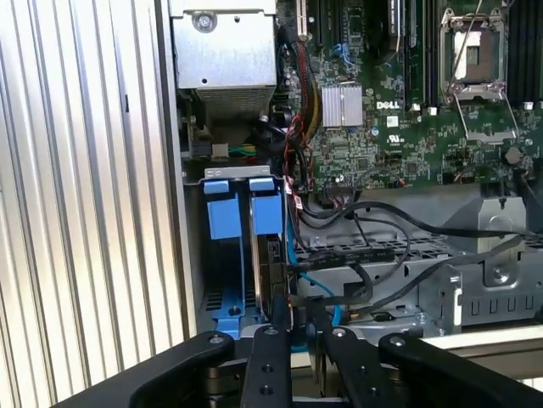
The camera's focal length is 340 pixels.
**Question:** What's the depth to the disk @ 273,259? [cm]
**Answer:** 23.9

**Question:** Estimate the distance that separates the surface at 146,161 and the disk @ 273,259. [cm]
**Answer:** 20.5

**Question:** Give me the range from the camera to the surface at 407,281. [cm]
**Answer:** 31.1

